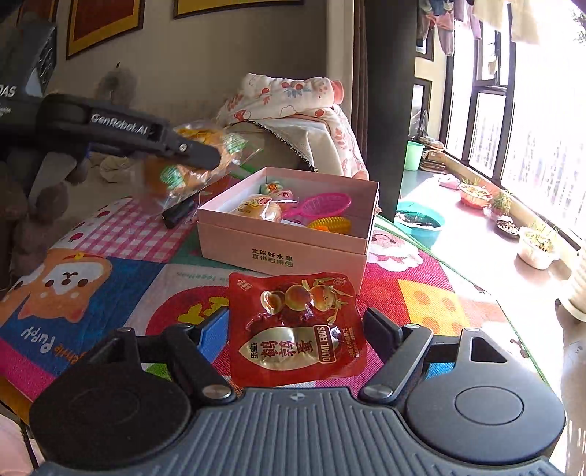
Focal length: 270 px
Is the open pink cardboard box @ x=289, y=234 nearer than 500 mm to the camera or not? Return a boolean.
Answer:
true
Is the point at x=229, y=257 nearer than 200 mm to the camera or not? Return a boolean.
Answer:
false
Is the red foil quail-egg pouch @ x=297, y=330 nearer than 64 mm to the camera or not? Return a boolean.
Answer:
false
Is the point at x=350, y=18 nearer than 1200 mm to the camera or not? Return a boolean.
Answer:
true
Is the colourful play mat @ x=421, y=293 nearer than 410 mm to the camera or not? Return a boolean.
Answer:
true
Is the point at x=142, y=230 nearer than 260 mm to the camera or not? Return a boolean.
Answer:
false
